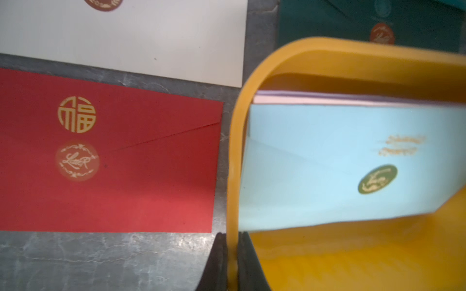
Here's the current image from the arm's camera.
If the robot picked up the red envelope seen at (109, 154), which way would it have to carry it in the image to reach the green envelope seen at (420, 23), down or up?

Up.

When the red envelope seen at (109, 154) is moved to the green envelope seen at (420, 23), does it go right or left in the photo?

Right.

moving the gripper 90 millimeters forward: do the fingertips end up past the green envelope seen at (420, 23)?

No.

